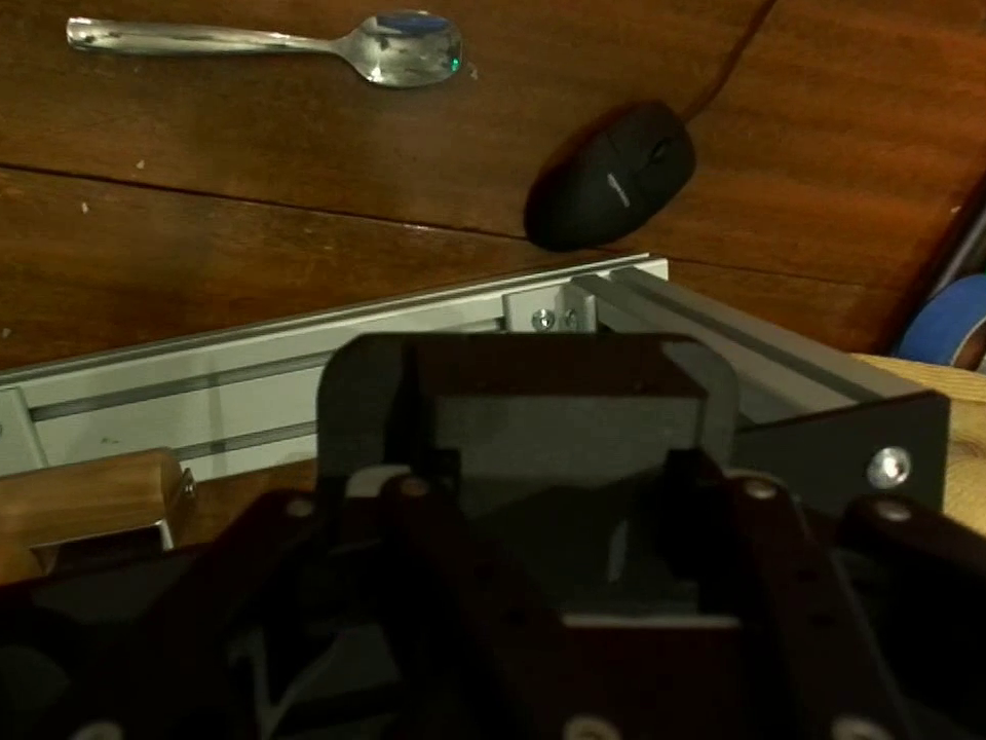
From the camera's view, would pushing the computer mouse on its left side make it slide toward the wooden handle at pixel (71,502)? no
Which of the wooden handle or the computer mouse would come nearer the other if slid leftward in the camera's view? the computer mouse
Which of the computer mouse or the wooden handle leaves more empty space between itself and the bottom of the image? the computer mouse
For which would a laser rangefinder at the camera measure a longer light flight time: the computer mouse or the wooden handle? the computer mouse
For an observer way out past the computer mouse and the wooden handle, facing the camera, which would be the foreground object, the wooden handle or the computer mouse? the computer mouse
